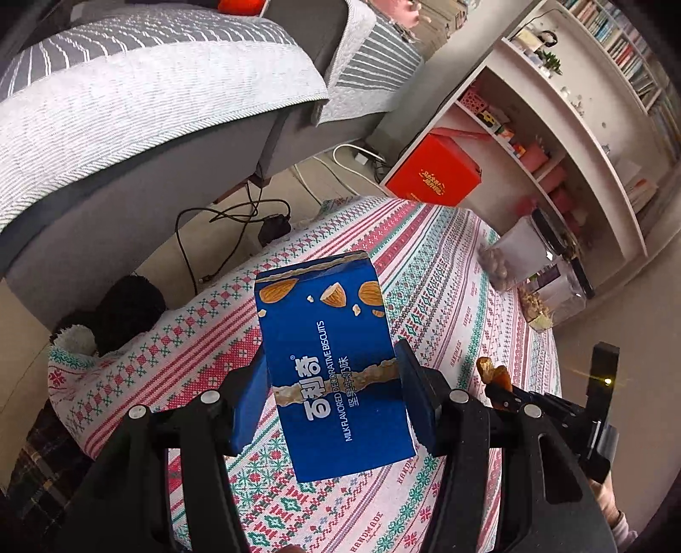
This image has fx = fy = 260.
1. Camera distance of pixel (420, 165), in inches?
34.4 inches.
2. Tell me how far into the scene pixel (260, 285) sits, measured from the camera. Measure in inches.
4.3 inches.
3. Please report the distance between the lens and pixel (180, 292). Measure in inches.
16.2 inches.
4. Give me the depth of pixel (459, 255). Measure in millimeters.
429 millimeters.
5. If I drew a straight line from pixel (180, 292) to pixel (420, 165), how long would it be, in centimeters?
88.1 centimeters.
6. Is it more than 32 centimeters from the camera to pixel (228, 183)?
Yes.
